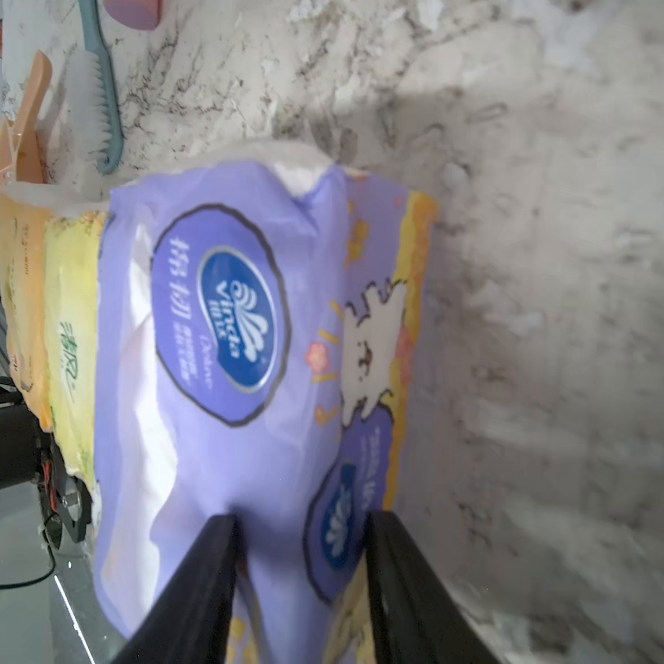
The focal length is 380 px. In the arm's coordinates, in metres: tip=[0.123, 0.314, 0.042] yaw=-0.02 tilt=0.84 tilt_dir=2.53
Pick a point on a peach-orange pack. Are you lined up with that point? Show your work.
Peach-orange pack: at (14, 316)
Spot straight below the gripper: (294, 539)
Offset right in the picture ≈ -0.204 m
Offset up in the picture ≈ 0.048 m
Picture right, in the arm's axes = (cos(yaw), sin(yaw)) = (cos(-0.02), sin(-0.02)) = (1.000, -0.020)
Picture up, in the arm's axes = (-sin(yaw), cos(yaw)) = (0.020, 1.000)
Move = offset right * picture right + offset up * picture up = -0.204 * (1.000, -0.020) + 0.048 * (0.020, 1.000) = (-0.203, 0.052) m
New position = tip + move = (0.123, 0.314) + (-0.203, 0.052) = (-0.080, 0.366) m
Distance to move = sqrt((-0.203)^2 + 0.052^2) = 0.210 m
Lined up (within 0.02 m)? 0.210 >= 0.02, so no
